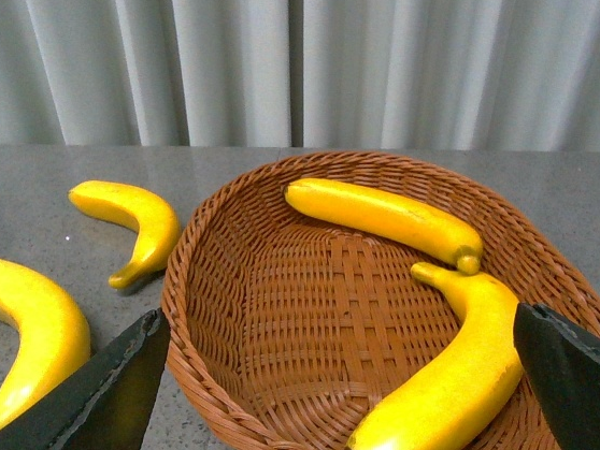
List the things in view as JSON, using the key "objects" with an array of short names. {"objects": ["bananas", "wicker basket", "grey table", "pale curtain", "black gripper fingers"]}
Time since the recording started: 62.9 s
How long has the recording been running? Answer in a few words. 62.9 seconds
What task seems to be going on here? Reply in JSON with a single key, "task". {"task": "moving bananas between the table and the basket"}
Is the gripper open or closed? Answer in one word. Open
For this photo, is the loose bananas seen at column 24, row 329 or point column 204, row 216 closer to the camera? Reply in plain English. The loose bananas seen at column 24, row 329, by the look of it.
What's the distance from my viewpoint to point column 163, row 347? Tell me briefly. 9.8 cm or so.
